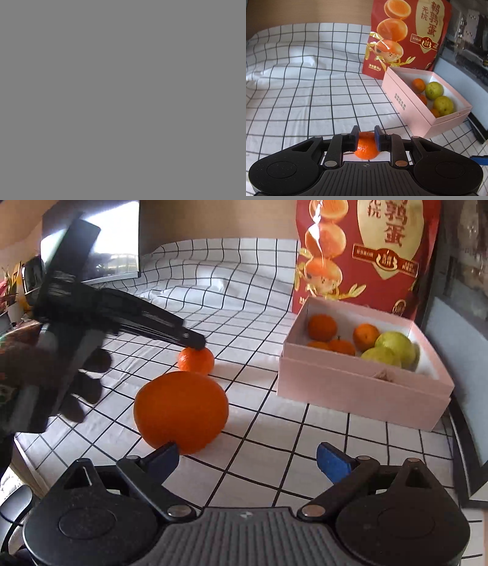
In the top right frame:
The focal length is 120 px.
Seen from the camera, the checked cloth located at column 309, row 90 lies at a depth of 11.2 inches.
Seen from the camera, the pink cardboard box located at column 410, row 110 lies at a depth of 9.2 inches.
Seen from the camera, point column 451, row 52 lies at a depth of 14.7 inches.
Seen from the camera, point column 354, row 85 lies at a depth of 13.2 inches.
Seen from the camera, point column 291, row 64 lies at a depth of 11.4 inches.
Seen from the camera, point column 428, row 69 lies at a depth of 15.0 inches.
